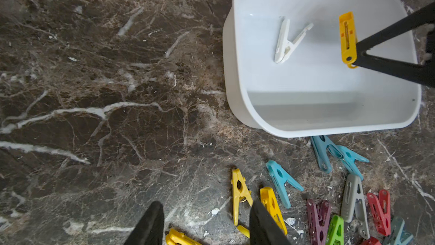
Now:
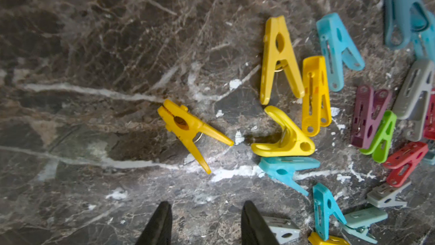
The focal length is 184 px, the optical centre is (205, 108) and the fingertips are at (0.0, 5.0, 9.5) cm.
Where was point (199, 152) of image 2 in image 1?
out of view
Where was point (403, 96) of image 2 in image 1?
[345, 202]
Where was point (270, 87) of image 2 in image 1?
[237, 214]
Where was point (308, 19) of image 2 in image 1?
[260, 162]
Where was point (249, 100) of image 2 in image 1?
[226, 221]
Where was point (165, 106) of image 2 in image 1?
[170, 238]
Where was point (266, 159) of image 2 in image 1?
out of view
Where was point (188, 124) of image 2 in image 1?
out of view
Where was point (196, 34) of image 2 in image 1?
[189, 185]
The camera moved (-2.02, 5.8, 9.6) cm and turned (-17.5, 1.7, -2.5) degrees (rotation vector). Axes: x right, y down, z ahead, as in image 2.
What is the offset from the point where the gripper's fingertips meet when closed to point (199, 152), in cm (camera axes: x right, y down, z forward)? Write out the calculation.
In image 1: out of view, so can't triangulate
Estimated depth ≈ 12.0 cm
Right of the camera ≈ -0.4 cm
Down from the camera ≈ 2.6 cm
From the fingertips = (right, down, depth) - fingertips = (-0.4, 2.6, 12.0) - (0.0, 5.0, 9.5) = (-0.4, -2.4, 2.5) cm
Between the fingers? no
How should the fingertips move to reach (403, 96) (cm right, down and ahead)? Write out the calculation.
In image 1: (345, 202)
Lens distortion: small
Corrected for the turn = (345, 202) rotated by (17.5, -1.7, 2.5) degrees = (321, 143)
Shift in x = 321 - 403 = -82 px
Pixels from centre = 321 - 205 = 116 px
Depth = (focal length × move right - pixels from centre × move ahead) / shift = (184 × (-2.02) - 116 × 9.6) / (-82) = (-371.68 - 1113.6) / (-82) = -1485.28 / (-82) = 18.1 cm
Right of the camera ≈ 19.7 cm
Down from the camera ≈ -1.2 cm
From the fingertips = (right, down, depth) - fingertips = (19.7, -1.2, 18.1) - (0.0, 5.0, 9.5) = (19.7, -6.2, 8.6) cm
Between the fingers? no
